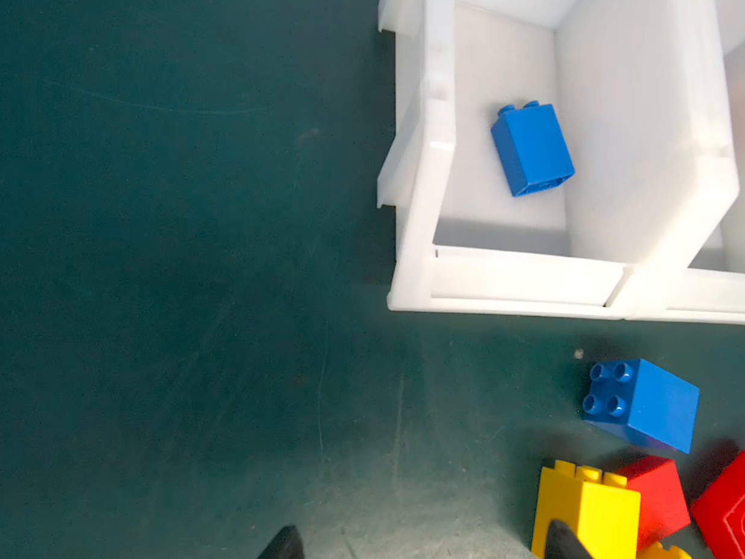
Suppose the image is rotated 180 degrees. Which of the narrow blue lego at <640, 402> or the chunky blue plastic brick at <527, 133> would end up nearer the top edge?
The narrow blue lego.
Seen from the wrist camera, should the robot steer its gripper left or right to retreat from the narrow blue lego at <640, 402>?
Left.
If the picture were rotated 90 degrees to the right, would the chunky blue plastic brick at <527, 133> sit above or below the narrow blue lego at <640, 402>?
Above.
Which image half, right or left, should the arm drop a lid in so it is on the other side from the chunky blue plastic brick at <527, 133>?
Left.
